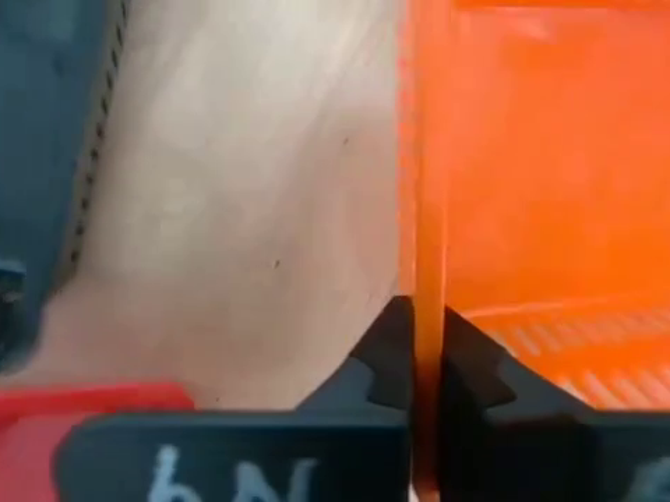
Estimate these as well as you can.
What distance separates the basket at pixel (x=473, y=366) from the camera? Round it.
3 in
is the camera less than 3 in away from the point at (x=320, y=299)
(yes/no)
No
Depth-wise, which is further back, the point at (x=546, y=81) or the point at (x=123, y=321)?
The point at (x=546, y=81)
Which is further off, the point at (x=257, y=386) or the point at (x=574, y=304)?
The point at (x=574, y=304)
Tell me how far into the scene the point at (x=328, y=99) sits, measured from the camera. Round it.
6 in
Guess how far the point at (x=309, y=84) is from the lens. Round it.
6 in
